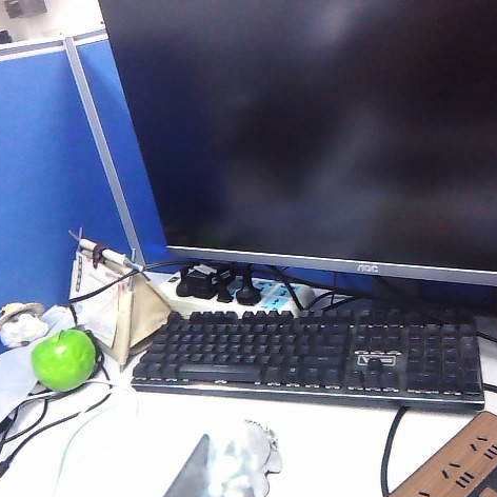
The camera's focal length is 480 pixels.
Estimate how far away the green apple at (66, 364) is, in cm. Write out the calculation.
Actual size ≈ 7.7 cm
Edges: (52, 335), (78, 386)
Size in the image = √((78 - 52)² + (386 - 335)²) = 57 px
Depth = focal length · actual size / size in the image = 480 · 7.7 / 57 = 64.8 cm
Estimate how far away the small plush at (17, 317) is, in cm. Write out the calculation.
Actual size ≈ 6.7 cm
Edges: (13, 302), (24, 345)
Size in the image = √((24 - 13)² + (345 - 302)²) = 44 px
Depth = focal length · actual size / size in the image = 480 · 6.7 / 44 = 73.1 cm
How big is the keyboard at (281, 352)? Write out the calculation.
Actual size ≈ 42.2 cm
Edges: (150, 347), (479, 361)
Size in the image = √((479 - 150)² + (361 - 347)²) = 329 px
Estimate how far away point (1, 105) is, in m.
0.727
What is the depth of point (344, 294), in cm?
74.0
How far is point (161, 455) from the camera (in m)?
0.541
